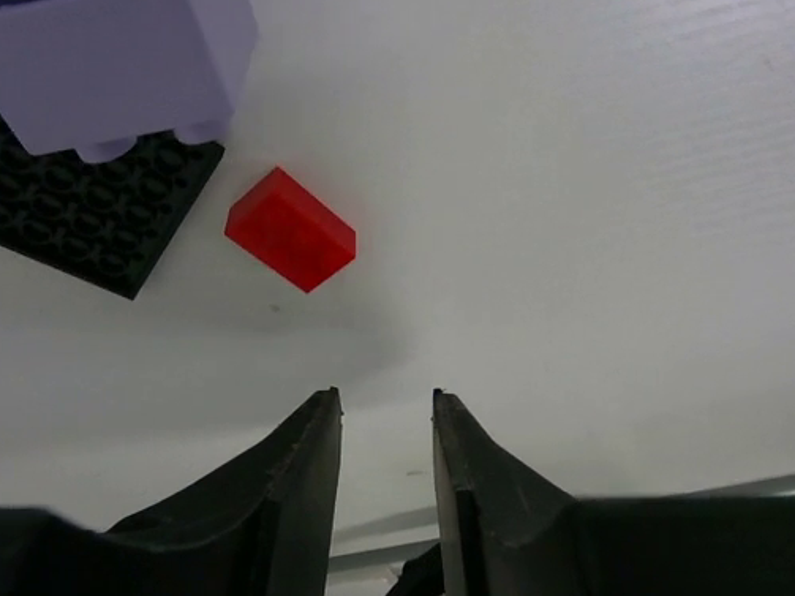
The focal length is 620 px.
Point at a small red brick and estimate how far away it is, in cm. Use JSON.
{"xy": [291, 230], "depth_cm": 12.9}
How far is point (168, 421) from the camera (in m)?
0.189
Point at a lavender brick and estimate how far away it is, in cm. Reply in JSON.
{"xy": [106, 43], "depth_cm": 8.0}
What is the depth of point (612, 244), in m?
0.148
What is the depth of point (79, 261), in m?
0.137
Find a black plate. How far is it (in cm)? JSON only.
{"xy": [52, 187], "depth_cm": 12.3}
